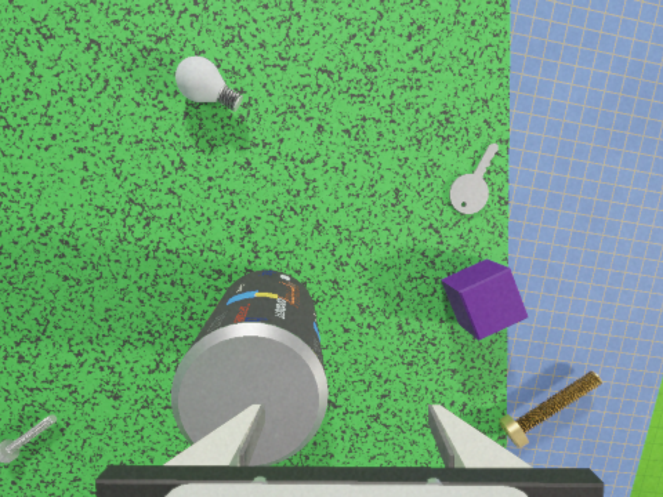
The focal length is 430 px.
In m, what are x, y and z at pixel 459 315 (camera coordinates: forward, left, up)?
(0.299, -0.089, -0.046)

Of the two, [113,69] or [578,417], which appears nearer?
[113,69]

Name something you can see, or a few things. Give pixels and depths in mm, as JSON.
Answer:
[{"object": "bolt", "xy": [549, 407], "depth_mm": 314}, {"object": "bulb", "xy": [205, 83], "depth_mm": 253}, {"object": "key", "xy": [473, 187], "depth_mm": 297}, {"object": "block", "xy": [485, 298], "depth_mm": 274}, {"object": "can", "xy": [256, 366], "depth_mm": 179}]

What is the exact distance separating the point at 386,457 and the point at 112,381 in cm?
20.4

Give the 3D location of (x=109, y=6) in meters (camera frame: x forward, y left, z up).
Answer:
(0.265, 0.135, 0.148)

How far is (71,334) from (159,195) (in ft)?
0.37

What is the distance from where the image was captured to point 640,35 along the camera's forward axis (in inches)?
11.63

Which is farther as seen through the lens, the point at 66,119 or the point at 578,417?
the point at 578,417

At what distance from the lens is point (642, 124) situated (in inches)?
12.00

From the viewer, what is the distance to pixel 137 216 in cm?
28.4

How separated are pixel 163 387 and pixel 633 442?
36.4 centimetres

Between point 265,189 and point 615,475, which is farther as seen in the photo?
point 615,475

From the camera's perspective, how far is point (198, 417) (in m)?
0.18

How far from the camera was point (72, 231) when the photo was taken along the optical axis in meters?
0.28

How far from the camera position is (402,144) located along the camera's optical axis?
0.29 m

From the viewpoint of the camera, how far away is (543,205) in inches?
12.10

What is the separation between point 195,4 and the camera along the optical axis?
26.8 centimetres

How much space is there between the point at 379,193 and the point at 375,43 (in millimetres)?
97
